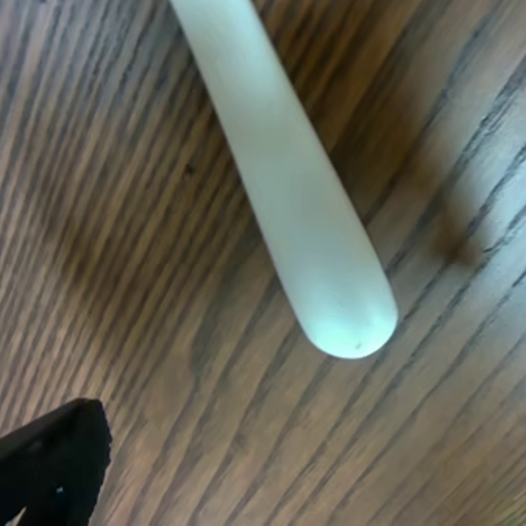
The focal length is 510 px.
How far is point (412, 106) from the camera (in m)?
0.099
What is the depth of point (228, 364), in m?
0.127
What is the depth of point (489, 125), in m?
0.102
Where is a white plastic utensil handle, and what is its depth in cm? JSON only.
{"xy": [326, 261], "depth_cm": 10.3}
